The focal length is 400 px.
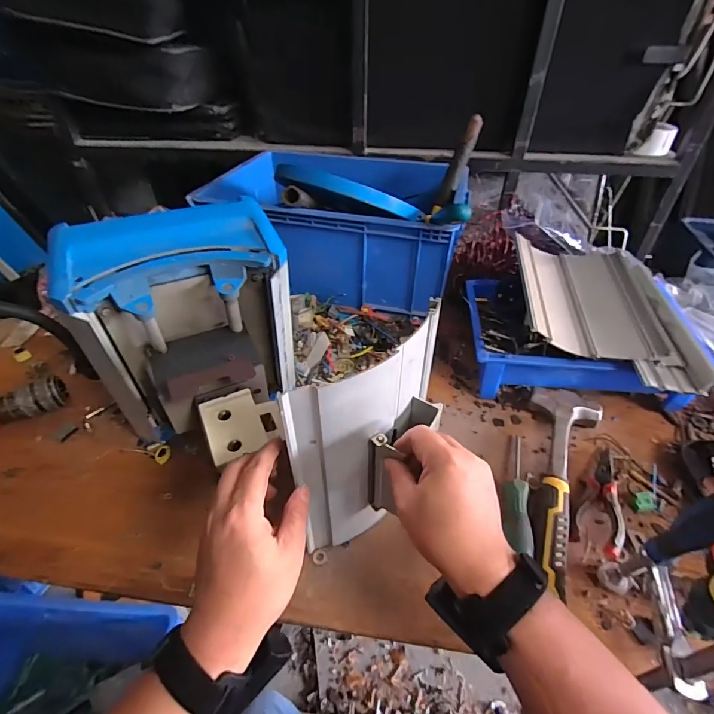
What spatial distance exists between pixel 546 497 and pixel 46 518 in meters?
0.586

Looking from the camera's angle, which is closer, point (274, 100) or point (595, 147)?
point (595, 147)

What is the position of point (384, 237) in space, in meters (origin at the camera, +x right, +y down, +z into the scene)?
(0.045, -0.198, 0.671)

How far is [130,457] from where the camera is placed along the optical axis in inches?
20.70

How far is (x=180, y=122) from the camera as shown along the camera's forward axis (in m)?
0.948

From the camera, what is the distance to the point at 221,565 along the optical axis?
0.272 m

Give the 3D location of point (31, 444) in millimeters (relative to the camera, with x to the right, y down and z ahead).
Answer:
(-439, 118, 545)

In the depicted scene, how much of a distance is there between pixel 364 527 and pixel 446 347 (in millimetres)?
336

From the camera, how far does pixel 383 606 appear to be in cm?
41.3

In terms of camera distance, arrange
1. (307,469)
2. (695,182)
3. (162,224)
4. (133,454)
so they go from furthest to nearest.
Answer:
(695,182)
(133,454)
(162,224)
(307,469)

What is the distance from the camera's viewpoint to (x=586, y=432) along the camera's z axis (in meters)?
0.565

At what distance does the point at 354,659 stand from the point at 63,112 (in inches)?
56.12

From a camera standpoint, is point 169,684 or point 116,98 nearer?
point 169,684

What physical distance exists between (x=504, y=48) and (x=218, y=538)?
969 mm

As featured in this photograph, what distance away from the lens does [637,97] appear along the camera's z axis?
836 mm

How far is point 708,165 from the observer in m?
1.347

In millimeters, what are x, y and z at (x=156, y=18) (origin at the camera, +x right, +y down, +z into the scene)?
(-382, -645, 772)

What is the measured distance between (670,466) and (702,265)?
0.429 m

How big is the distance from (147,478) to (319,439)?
0.308 metres

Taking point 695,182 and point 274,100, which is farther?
point 695,182

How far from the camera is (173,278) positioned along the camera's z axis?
41.3 centimetres

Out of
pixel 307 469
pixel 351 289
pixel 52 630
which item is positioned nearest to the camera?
pixel 307 469

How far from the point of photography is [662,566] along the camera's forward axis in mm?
354
